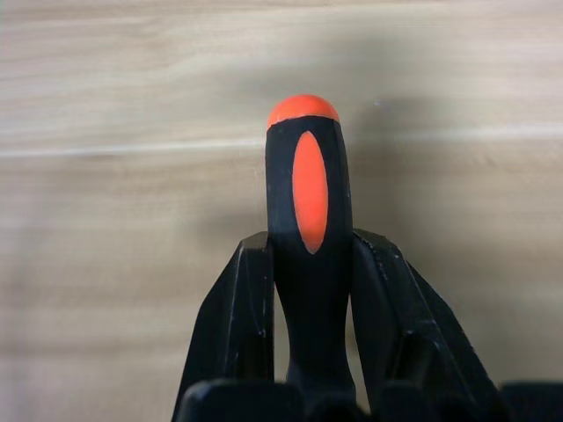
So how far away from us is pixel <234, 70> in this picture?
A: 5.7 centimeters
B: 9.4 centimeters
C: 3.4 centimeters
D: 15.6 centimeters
D
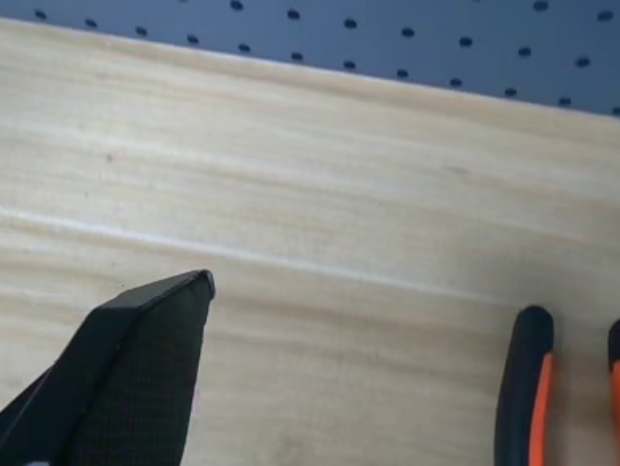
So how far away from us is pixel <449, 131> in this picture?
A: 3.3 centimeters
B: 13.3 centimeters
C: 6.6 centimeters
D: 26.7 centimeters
D
